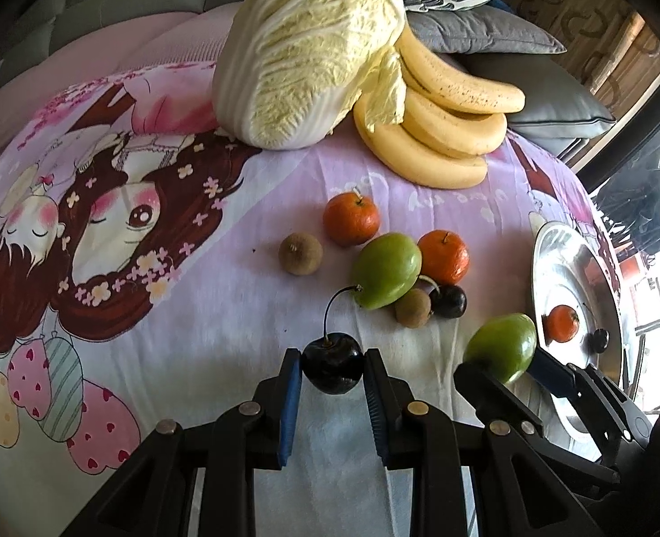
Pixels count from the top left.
Question: Which one's further back, the cartoon-print cloth at pixel [106, 230] or the dark cherry at pixel [332, 361]?
Answer: The cartoon-print cloth

Question: Estimate how far the cartoon-print cloth at pixel [106, 230] lies from the dark cherry at pixel [332, 361] in the physical scene.
Answer: 7.4 inches

Question: Please estimate how far the spot at pixel [311, 396] lies from the spot at pixel [370, 103].
Answer: 7.2 inches

Question: Can you tell how far the spot at pixel [358, 90] is from the camera?
Answer: 6.2 inches

Question: what depth is the spot at pixel [311, 396] at
Answer: 5.7 inches

Question: How far does the spot at pixel [259, 135] lie from the point of view of this shot?
Answer: 7.4 inches

